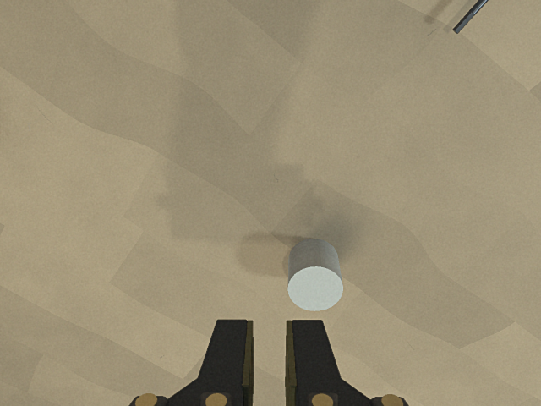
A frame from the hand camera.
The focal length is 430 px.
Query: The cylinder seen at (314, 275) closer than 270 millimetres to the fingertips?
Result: yep
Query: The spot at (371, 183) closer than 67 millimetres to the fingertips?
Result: nope
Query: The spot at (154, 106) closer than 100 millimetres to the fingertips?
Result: nope
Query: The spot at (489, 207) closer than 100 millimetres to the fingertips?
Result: nope
